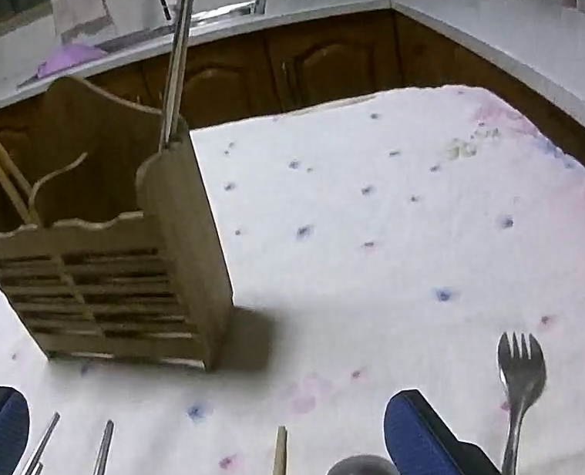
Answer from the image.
Along the viewing direction, how far away is the surface at (131, 457)? around 9.4 in
Can you tell how far the kitchen counter at (465, 25) is from the camera? around 29.1 in
From this vantage point, how far off is the wooden utensil holder at (102, 261)? around 9.8 in
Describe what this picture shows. A kitchen scene with a slatted wooden holder and some utensils on a table covered by a floral cloth, with brown cabinets and a light countertop behind it.
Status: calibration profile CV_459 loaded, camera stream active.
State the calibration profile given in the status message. CV_459
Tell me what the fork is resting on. The fork is on a white tablecloth with a floral pattern.
